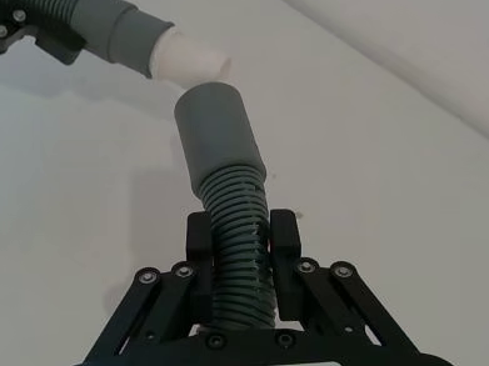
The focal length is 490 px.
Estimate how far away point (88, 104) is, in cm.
28.4
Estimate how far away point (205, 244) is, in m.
0.15
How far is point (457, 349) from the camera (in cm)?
23.3
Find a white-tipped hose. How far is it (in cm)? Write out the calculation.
Location: (183, 60)
Opposite edges: (154, 48), (215, 80)
Span in the image = sqrt((215 - 154)^2 + (80 - 48)^2) = 69 px
True span ≈ 2.5 cm
Depth = focal length * true span / span in the image = 490 * 2.5 / 69 = 17.8 cm
